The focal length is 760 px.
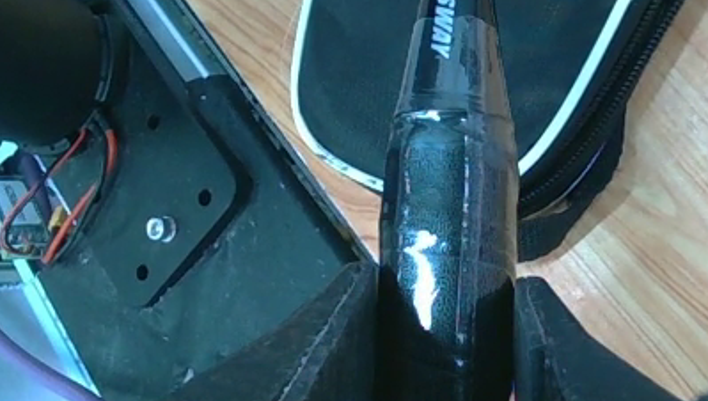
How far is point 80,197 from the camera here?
32.0 cm

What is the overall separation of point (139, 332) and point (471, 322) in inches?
8.28

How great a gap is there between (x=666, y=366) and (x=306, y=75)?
139 mm

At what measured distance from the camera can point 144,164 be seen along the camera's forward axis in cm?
30.4

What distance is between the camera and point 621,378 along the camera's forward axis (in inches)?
3.38

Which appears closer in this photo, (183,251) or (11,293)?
(183,251)

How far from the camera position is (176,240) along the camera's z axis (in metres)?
0.293

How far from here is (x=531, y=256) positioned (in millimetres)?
215

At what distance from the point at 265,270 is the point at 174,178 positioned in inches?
2.01

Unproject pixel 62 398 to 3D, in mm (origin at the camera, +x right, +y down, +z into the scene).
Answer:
(-114, 79, 325)

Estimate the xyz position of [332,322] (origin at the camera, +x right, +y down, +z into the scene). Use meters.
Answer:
(-0.003, 0.017, 0.111)

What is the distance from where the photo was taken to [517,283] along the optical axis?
12.9 centimetres

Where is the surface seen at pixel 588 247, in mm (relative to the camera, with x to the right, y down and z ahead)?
(68, 14, 213)

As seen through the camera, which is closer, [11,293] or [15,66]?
[15,66]

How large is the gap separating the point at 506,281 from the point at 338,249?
138 millimetres

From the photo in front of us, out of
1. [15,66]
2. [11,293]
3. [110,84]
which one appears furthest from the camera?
[11,293]

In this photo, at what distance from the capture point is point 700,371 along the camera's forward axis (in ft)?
0.633

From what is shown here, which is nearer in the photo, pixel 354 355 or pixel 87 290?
pixel 354 355

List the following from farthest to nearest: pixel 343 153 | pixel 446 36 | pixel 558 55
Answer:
pixel 343 153
pixel 558 55
pixel 446 36

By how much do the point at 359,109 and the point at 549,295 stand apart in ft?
0.399

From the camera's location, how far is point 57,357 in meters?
0.330

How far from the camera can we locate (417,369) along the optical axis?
0.399 ft

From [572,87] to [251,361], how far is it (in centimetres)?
12.4
